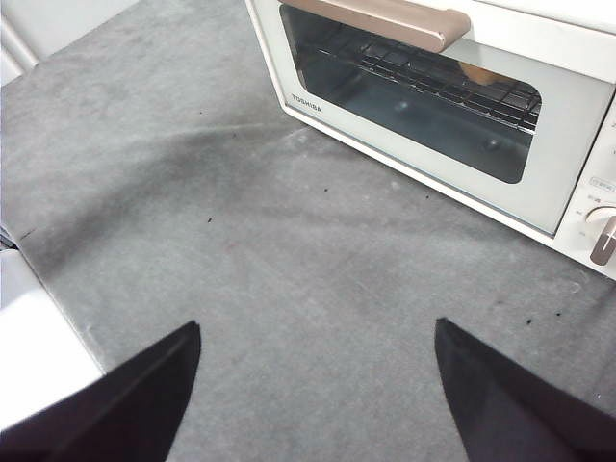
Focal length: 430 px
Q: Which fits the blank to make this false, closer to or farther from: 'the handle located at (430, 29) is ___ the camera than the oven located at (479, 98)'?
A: farther from
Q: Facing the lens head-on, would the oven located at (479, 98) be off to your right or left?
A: left
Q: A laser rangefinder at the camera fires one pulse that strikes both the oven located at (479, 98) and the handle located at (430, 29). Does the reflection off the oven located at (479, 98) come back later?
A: yes
